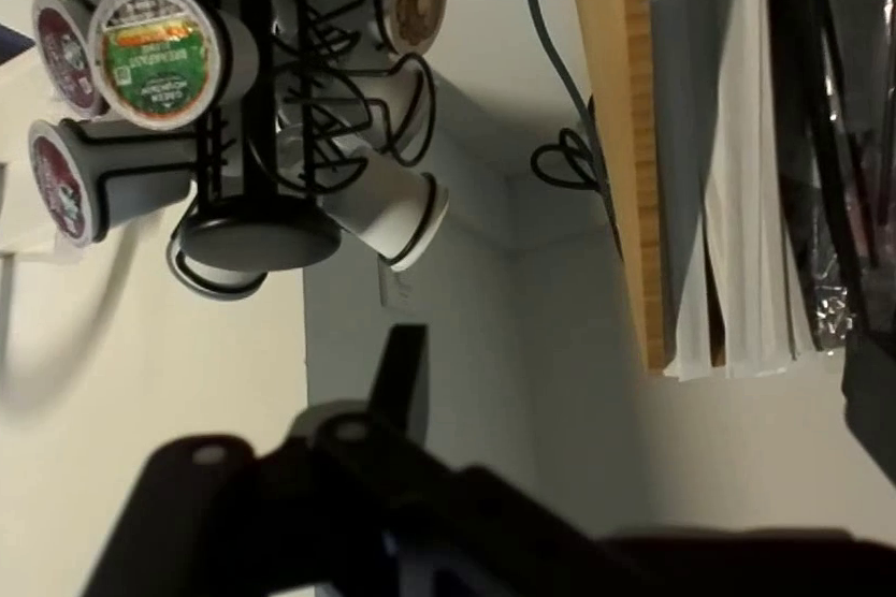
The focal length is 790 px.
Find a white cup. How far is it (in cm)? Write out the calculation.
Pixel: (114, 169)
Endpoints: (37, 183), (190, 183)
Apparent size = 190 − 37 = 153 px
True size ≈ 6.2 cm
Distance from the camera = focal length × true size ÷ apparent size = 790 × 6.2 ÷ 153 = 32.0 cm
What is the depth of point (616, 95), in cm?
28.7
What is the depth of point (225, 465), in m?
0.104
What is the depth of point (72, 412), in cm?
80.1
